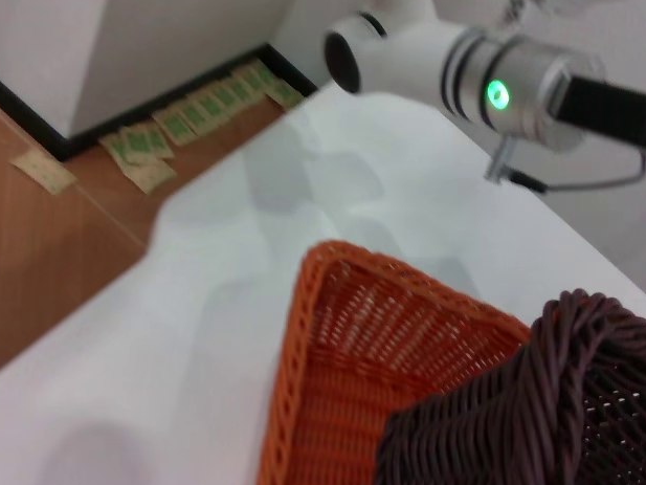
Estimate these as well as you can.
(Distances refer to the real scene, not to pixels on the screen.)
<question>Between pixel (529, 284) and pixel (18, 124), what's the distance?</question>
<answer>Approximately 122.4 centimetres</answer>
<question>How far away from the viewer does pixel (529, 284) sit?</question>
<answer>Approximately 65.8 centimetres</answer>
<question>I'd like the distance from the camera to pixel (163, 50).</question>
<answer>Approximately 146.0 centimetres</answer>
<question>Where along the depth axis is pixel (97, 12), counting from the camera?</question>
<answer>Approximately 114.4 centimetres</answer>
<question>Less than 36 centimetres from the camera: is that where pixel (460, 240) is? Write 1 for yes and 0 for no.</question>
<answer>0</answer>
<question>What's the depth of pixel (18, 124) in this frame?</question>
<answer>Approximately 143.7 centimetres</answer>
